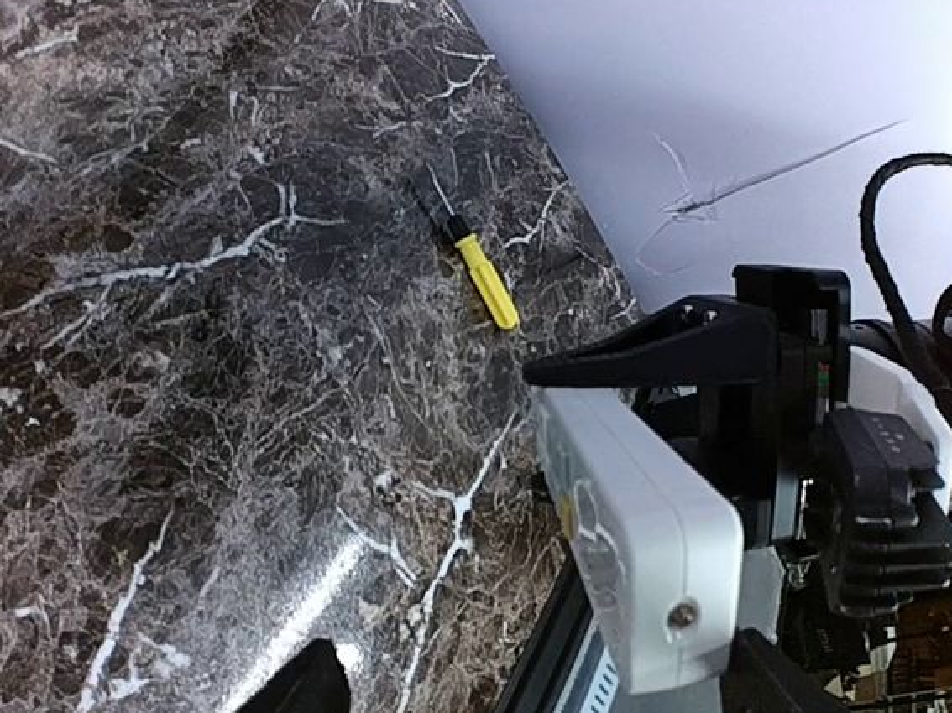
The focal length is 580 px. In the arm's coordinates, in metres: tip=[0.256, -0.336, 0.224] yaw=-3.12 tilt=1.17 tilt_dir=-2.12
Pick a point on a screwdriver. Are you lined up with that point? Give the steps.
Screwdriver: pixel (482, 272)
Where the gripper would land if it went straight down: (537, 667)
Gap right in the picture ≈ 0.182 m, ignoring height (the point only appears left of the landing spot because of the viewpoint)
Gap up in the picture ≈ 0.275 m
Picture right, in the arm's axes = (cos(yaw), sin(yaw)) = (cos(-3.12), sin(-3.12)) = (-1.000, -0.022)
Picture up, in the arm's axes = (-sin(yaw), cos(yaw)) = (0.022, -1.000)
Move = gap right × picture right + gap up × picture up = 0.182 × (-1.000, -0.022) + 0.275 × (0.022, -1.000) = (-0.176, -0.279) m
Goal = tip + move = (0.256, -0.336) + (-0.176, -0.279) = (0.080, -0.615) m
Length of the move = √((-0.176)² + (-0.279)²) = 0.330 m
Lined up (within 0.02 m)? 0.330 ≥ 0.02, so no
